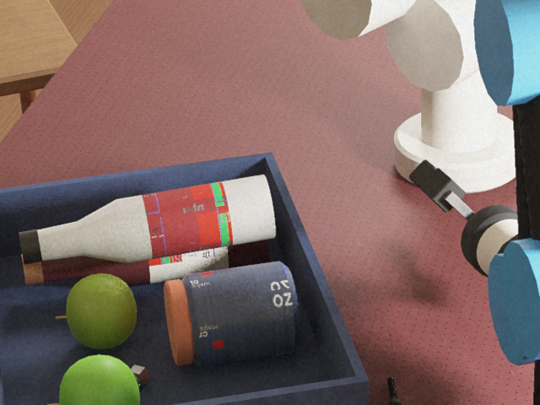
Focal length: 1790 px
Prompt: Which is further into the scene, the bolt at <392, 392> or pixel <504, 116>?
(A) the bolt at <392, 392> (B) pixel <504, 116>
Response: B

Prompt: Could you estimate how far pixel <0, 308> is from the camera?
(A) 0.35 m (B) 1.69 m (C) 0.77 m
Response: B

Prompt: checking depth order, pixel <274, 372> or pixel <440, 103> nearer the camera?
(A) pixel <440, 103> (B) pixel <274, 372>
Response: B

